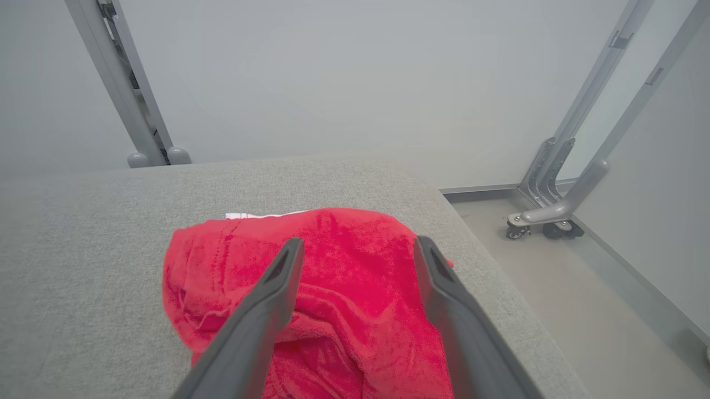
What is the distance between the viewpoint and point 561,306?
62.0 cm

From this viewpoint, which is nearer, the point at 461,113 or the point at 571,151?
the point at 461,113

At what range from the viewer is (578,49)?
1.954 ft

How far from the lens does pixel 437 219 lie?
267mm

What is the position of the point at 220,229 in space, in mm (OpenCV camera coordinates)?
(-77, 4, 159)

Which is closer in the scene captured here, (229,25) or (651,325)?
(229,25)

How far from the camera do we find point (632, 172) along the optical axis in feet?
1.876

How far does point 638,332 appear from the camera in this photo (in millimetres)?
585

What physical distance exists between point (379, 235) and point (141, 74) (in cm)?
54.8

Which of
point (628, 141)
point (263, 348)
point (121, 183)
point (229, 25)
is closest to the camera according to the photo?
point (263, 348)

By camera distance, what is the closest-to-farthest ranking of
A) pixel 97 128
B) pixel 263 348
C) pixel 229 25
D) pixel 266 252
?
pixel 263 348 < pixel 266 252 < pixel 229 25 < pixel 97 128

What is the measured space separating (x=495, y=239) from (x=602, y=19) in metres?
0.548

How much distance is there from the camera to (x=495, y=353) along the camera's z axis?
62mm

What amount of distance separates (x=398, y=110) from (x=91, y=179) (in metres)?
0.541

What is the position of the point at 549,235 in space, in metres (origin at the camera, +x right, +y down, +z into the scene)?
(0.566, 0.040, 0.785)

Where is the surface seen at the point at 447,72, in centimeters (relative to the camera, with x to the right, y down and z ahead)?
(19.8, -31.6, 57.7)

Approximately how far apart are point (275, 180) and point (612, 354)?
743mm

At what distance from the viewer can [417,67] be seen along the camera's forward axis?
55.6 cm

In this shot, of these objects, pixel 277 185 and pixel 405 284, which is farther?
pixel 277 185

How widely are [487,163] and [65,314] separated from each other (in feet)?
2.818

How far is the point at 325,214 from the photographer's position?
0.183 metres

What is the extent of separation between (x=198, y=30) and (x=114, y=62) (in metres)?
0.151

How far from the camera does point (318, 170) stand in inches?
12.45
